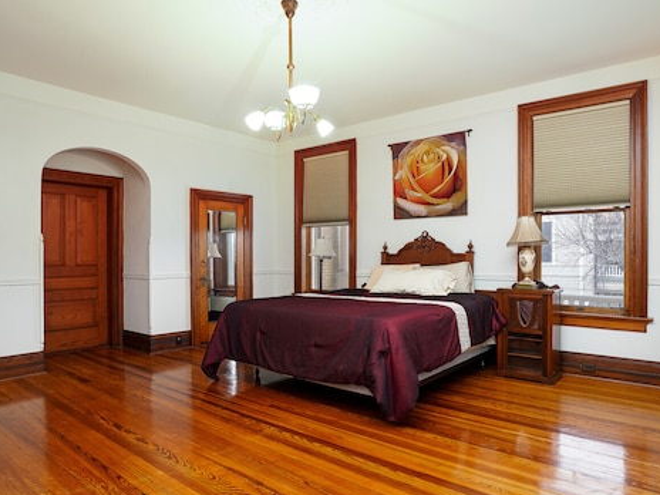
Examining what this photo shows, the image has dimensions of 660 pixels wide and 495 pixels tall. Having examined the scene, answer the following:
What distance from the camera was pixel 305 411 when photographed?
327 centimetres

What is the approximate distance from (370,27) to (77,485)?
3.40m

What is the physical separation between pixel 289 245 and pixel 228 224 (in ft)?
3.14

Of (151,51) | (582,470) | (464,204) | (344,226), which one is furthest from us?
(344,226)

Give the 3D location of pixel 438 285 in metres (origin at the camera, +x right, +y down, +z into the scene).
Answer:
(1.08, 0.38, 4.56)

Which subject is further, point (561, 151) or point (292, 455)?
point (561, 151)

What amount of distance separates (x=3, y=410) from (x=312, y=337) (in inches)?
90.6

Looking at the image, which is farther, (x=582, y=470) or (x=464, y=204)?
(x=464, y=204)

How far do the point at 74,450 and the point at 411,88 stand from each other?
4.18 meters

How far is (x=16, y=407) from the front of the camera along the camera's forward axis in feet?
11.2

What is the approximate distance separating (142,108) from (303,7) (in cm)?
300

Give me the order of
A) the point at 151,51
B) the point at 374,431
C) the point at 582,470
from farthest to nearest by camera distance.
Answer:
1. the point at 151,51
2. the point at 374,431
3. the point at 582,470

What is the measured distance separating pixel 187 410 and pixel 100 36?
9.49 feet

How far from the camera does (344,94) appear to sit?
16.1 feet

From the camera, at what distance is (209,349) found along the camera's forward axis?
4029 millimetres

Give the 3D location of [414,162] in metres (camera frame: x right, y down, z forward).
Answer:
(1.00, -0.99, 5.45)

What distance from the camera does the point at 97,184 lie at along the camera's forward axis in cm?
570

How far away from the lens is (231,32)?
138 inches

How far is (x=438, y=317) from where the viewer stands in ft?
11.5

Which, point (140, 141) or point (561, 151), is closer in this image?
point (561, 151)

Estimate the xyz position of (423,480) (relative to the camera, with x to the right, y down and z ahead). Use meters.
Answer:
(0.46, 1.14, 2.23)

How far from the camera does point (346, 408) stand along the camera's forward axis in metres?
3.34

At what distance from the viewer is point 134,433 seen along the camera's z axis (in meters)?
2.87
